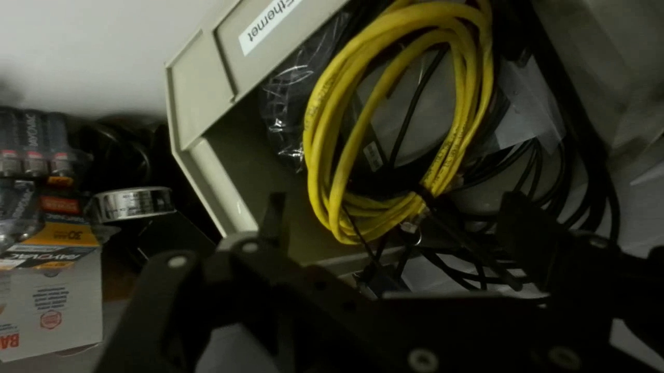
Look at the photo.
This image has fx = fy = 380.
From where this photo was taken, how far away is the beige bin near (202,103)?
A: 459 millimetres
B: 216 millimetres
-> B
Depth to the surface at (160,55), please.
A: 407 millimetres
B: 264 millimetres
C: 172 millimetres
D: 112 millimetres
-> B
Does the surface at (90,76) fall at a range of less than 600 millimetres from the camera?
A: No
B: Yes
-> B
